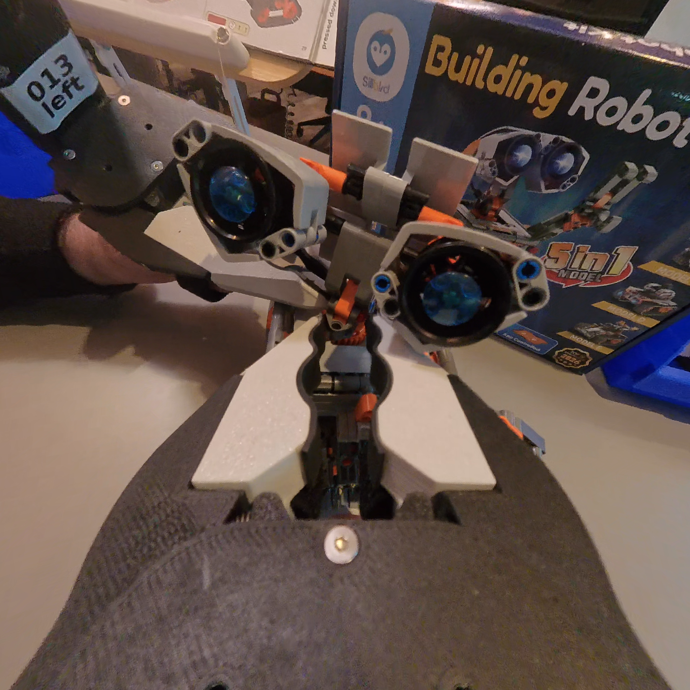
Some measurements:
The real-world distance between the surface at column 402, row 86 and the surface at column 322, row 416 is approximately 23.9cm.
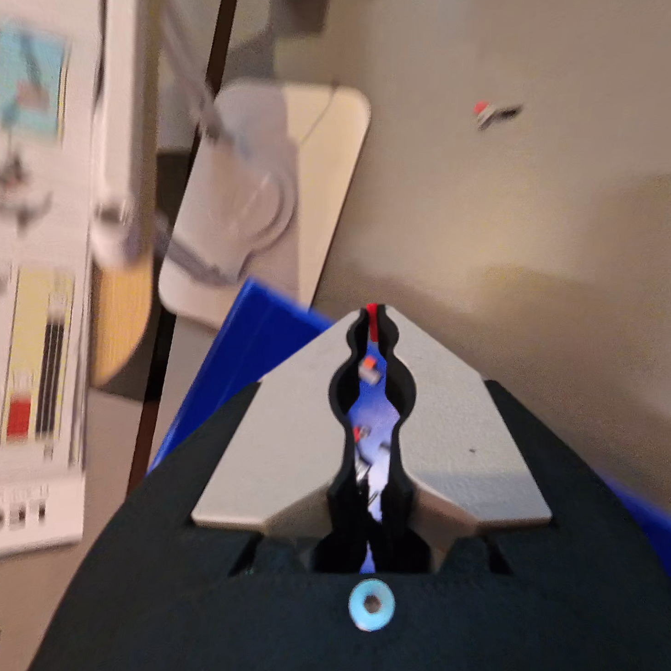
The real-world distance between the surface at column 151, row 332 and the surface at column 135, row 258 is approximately 23.2cm.
